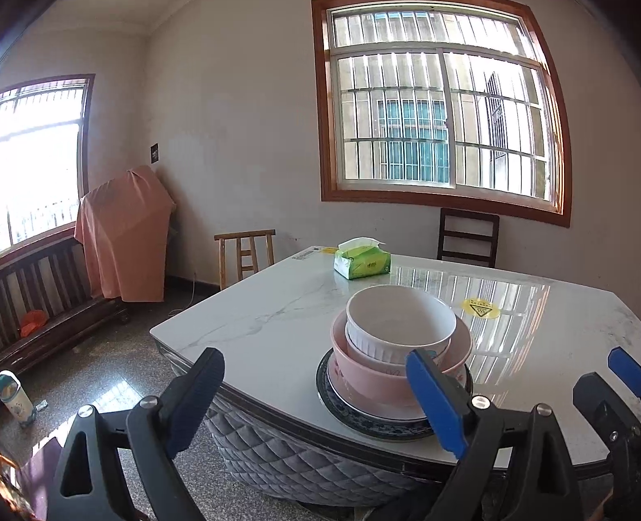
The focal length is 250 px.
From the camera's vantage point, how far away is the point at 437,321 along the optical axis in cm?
24.7

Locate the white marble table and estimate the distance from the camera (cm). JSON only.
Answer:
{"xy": [269, 318], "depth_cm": 48.1}

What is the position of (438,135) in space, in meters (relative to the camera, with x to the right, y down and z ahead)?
(0.717, -0.774, 1.283)

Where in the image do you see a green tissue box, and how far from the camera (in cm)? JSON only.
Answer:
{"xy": [361, 263], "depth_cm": 65.1}

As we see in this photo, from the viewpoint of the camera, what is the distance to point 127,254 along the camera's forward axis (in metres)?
1.576

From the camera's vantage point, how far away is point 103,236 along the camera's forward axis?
1433 millimetres

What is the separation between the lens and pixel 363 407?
0.211 metres

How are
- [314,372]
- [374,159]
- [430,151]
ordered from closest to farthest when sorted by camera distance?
1. [314,372]
2. [430,151]
3. [374,159]

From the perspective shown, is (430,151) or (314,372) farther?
(430,151)

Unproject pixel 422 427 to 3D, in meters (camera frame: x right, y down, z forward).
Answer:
(0.105, 0.164, 0.196)

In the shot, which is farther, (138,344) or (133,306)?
(133,306)

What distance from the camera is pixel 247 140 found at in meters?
1.581

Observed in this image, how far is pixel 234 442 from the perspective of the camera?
404mm

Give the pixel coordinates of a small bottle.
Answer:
(13, 398)

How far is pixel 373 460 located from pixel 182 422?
9.97 inches

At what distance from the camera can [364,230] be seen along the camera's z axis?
1438 millimetres

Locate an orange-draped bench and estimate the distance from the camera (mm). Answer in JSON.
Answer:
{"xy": [122, 237], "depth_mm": 1526}

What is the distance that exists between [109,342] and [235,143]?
1832mm

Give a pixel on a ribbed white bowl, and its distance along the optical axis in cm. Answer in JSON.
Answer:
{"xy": [400, 318], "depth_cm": 27.1}

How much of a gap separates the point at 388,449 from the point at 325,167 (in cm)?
144.0

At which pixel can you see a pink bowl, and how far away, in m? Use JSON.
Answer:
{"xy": [359, 378], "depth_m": 0.205}

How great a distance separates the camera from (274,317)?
1.588 ft

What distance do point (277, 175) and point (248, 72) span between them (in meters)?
0.882
